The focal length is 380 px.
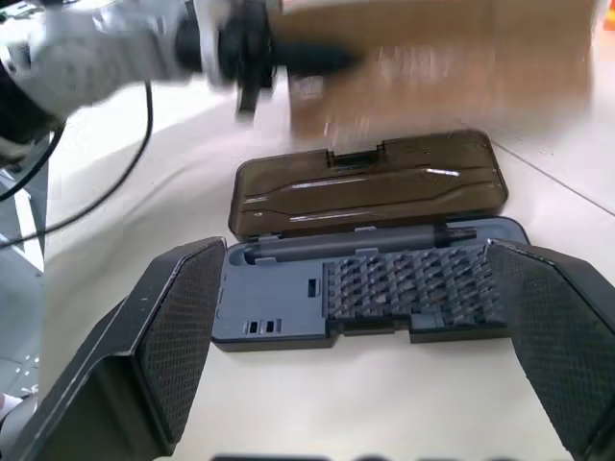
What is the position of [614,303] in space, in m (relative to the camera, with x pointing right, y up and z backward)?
(0.053, -0.013, -0.064)

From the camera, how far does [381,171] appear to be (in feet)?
1.016

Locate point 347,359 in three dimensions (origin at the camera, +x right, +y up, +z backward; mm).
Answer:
(26, -77, -224)

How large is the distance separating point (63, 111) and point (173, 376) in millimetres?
282

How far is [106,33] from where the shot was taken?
24.8cm

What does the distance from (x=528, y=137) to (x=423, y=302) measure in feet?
0.623

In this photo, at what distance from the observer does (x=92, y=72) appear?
0.847 feet

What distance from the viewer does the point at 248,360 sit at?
23.8 cm

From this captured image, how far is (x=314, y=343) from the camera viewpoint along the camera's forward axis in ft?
0.761

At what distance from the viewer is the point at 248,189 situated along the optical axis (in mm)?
332

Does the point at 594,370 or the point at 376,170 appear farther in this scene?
the point at 376,170

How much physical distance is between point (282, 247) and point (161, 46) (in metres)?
0.163

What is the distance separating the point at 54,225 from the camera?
382 millimetres

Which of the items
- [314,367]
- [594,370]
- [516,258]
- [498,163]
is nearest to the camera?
[594,370]

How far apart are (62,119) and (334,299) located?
24.4 centimetres

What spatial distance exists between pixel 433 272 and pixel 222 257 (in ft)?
0.574

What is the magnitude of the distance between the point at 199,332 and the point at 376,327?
16.7cm

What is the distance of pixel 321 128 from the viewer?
0.284 metres

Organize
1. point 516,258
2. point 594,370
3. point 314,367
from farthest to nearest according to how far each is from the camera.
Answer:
point 314,367 > point 516,258 > point 594,370

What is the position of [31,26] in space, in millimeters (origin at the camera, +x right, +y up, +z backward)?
(-174, 130, -239)

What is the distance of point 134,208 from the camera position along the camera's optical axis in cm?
37.0
